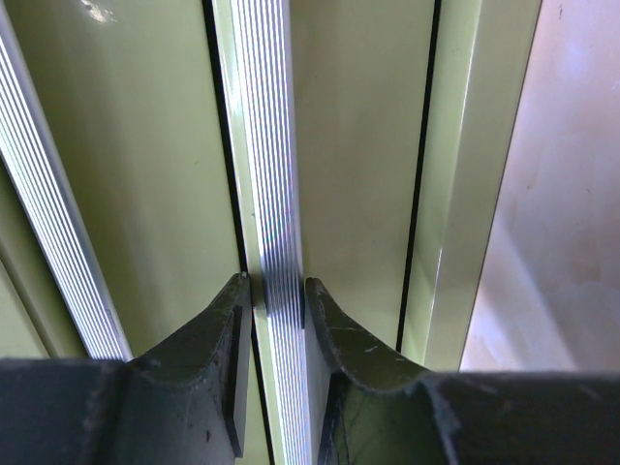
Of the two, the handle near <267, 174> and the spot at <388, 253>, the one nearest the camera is the handle near <267, 174>.
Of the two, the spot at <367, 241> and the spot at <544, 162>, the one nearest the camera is the spot at <544, 162>.
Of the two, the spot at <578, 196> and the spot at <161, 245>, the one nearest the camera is the spot at <578, 196>.
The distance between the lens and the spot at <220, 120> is 11.5 cm.
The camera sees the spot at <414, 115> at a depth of 12.7 cm.
